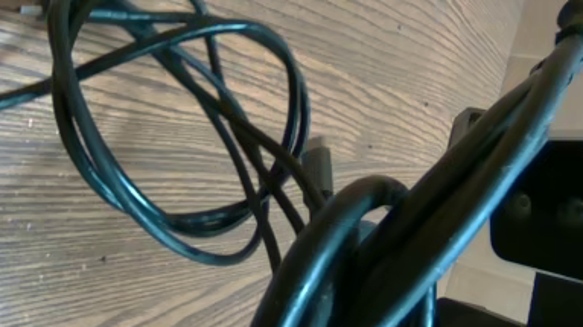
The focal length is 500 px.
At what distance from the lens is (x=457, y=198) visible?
0.086 metres

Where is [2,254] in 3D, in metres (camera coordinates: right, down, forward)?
(-0.121, 0.038, 0.198)

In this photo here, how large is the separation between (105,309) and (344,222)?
0.698ft

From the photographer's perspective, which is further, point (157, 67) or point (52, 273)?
point (157, 67)

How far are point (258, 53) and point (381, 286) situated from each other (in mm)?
252

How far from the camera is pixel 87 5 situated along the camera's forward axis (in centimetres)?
19.9

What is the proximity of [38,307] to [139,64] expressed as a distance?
0.405 ft

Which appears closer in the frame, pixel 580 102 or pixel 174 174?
pixel 174 174

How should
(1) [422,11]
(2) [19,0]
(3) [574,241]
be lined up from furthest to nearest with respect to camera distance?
(1) [422,11]
(2) [19,0]
(3) [574,241]

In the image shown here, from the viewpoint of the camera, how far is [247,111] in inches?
12.47

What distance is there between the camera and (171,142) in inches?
10.46

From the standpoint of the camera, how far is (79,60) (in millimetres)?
210

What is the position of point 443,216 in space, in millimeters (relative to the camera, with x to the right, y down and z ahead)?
(26, 9, 84)

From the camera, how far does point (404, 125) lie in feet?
1.800

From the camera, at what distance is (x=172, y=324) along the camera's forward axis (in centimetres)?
29.9

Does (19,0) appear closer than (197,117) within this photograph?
Yes

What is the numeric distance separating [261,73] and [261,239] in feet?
0.387

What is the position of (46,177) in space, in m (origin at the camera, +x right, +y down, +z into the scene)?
(-0.106, 0.006, 0.208)

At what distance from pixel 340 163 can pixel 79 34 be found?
10.76 inches

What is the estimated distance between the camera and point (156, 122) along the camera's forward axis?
254mm

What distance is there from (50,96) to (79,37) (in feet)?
0.092

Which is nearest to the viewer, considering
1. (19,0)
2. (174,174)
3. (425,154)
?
(19,0)

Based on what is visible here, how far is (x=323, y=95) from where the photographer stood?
391 mm
